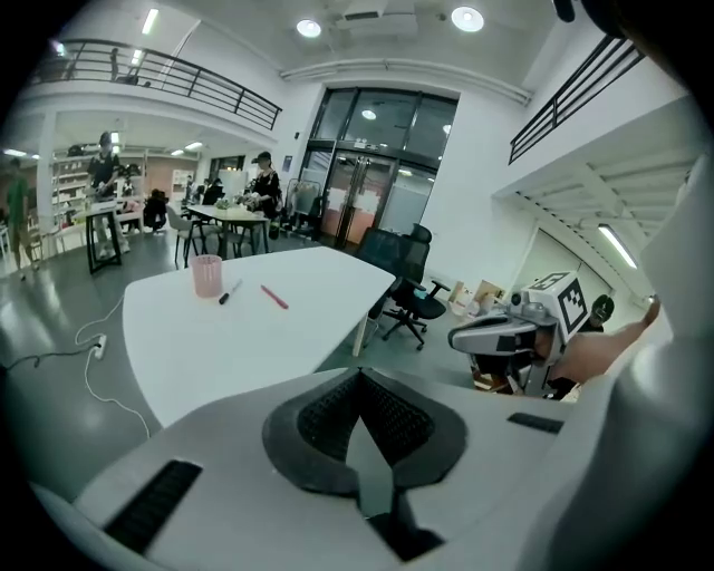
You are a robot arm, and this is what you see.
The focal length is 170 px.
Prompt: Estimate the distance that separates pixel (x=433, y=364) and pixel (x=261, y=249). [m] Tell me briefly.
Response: About 2.47 m apart.

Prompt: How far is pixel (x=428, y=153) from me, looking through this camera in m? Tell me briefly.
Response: Looks like 3.10 m.

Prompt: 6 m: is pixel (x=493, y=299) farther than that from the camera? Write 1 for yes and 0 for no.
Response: 0

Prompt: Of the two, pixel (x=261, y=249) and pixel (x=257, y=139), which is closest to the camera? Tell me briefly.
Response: Pixel (x=261, y=249) is closer.

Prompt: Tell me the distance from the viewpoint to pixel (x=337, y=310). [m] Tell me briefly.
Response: I'd say 0.56 m.

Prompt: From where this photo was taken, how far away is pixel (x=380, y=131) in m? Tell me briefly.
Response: Estimated at 3.28 m.

